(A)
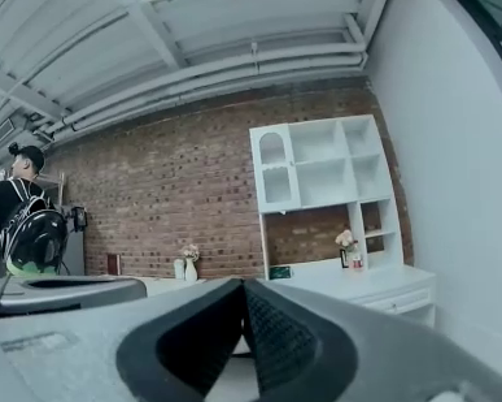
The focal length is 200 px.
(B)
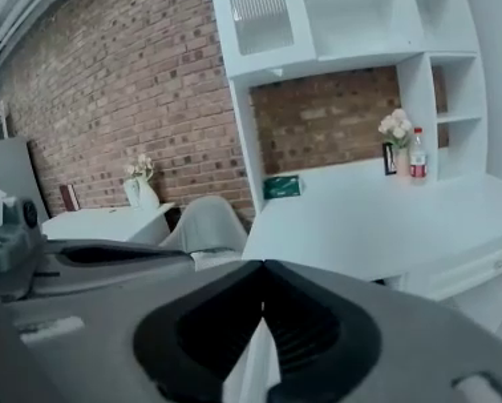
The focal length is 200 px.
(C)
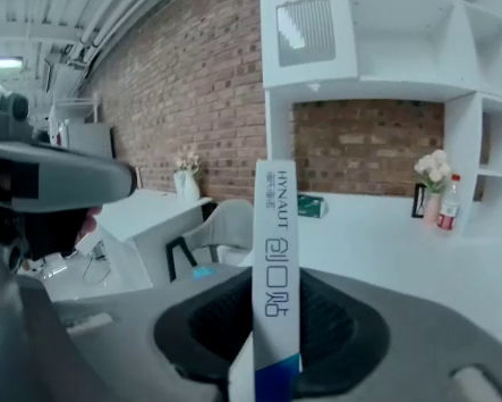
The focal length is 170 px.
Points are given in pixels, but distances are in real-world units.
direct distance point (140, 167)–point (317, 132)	6 feet
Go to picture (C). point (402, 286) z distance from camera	1 foot
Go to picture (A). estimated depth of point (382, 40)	4 feet
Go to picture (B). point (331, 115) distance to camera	3 feet
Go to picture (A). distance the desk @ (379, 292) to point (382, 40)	7 feet
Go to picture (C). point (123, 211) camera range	3 feet
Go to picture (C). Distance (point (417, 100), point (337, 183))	2 feet
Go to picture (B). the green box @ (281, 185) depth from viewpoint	3 feet
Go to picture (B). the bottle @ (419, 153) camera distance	2 feet
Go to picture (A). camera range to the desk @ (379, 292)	3 feet
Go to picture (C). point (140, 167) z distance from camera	5 feet
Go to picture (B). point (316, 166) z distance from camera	3 feet
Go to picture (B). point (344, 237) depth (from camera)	2 feet
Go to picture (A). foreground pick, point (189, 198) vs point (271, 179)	Point (271, 179)
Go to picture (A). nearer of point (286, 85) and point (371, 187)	Point (371, 187)
